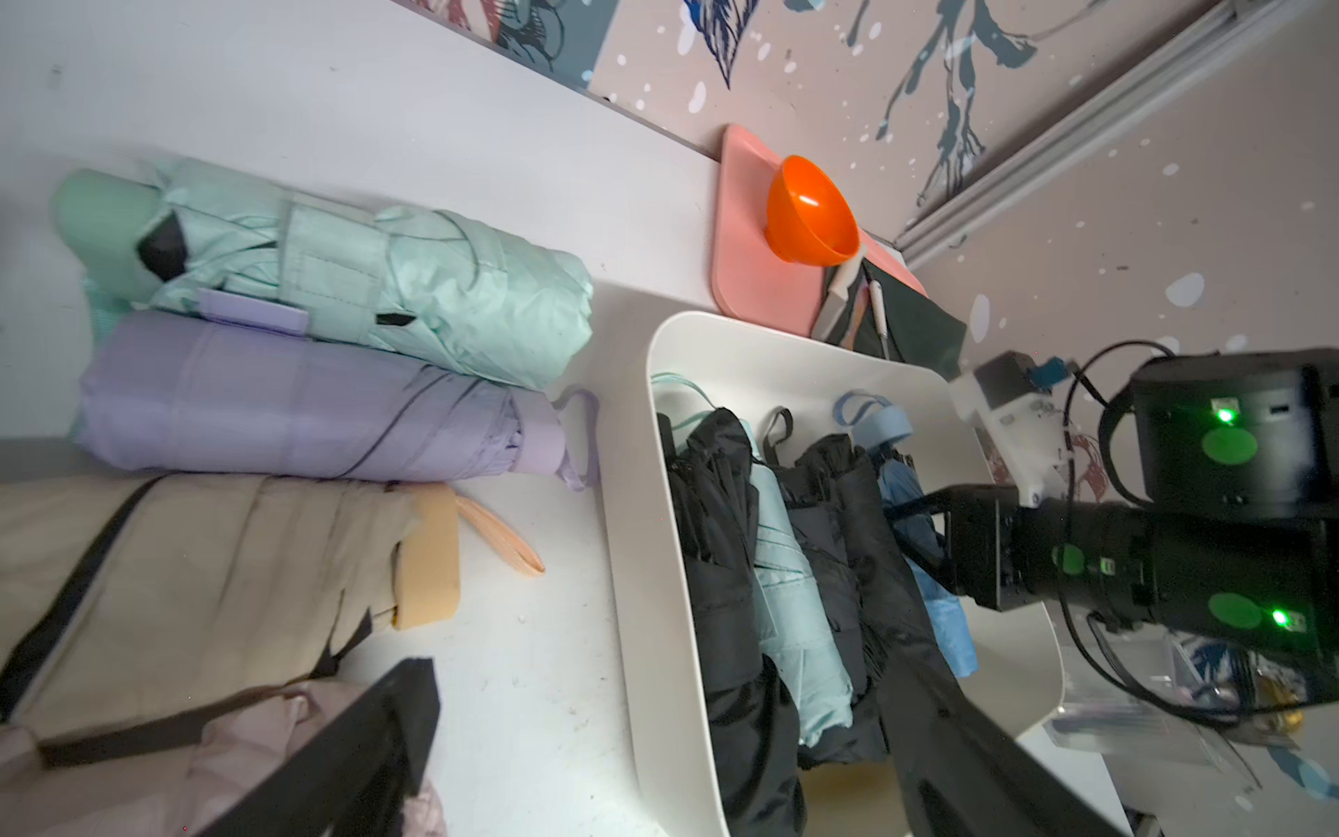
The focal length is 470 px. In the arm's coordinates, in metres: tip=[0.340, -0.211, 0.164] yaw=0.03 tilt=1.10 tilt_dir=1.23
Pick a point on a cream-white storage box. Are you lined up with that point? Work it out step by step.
Cream-white storage box: pixel (638, 580)
Going straight down, the gripper lands at: (463, 683)
Offset right in the image: about 0.063 m
Offset up in the image: about 0.040 m
Image right, in the arm's axes = (cos(yaw), sin(yaw)) = (cos(0.03), sin(0.03)) = (1.000, 0.030)
Image up, in the arm's axes = (-sin(yaw), cos(yaw)) = (-0.030, 1.000)
Move = offset right * image right + offset up * image up = 0.063 * (1.000, 0.030) + 0.040 * (-0.030, 1.000) = (0.062, 0.042) m
New position = tip + move = (0.340, -0.211) + (0.062, 0.042) = (0.402, -0.169) m
Length of the move = sqrt(0.062^2 + 0.042^2) = 0.075 m
Lined up (within 0.02 m)? 0.075 >= 0.02, so no
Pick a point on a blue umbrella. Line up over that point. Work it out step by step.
Blue umbrella: pixel (942, 624)
Going straight down, the gripper lands at: (463, 683)
Offset right in the image: about 0.291 m
Offset up in the image: about 0.031 m
Image right, in the arm's axes = (cos(yaw), sin(yaw)) = (cos(0.03), sin(0.03)) = (1.000, 0.030)
Image up, in the arm's axes = (-sin(yaw), cos(yaw)) = (-0.030, 1.000)
Move = offset right * image right + offset up * image up = 0.291 * (1.000, 0.030) + 0.031 * (-0.030, 1.000) = (0.290, 0.040) m
New position = tip + move = (0.340, -0.211) + (0.290, 0.040) = (0.630, -0.171) m
Length of the move = sqrt(0.290^2 + 0.040^2) = 0.293 m
Lined up before the move (within 0.02 m)? 0.293 >= 0.02, so no
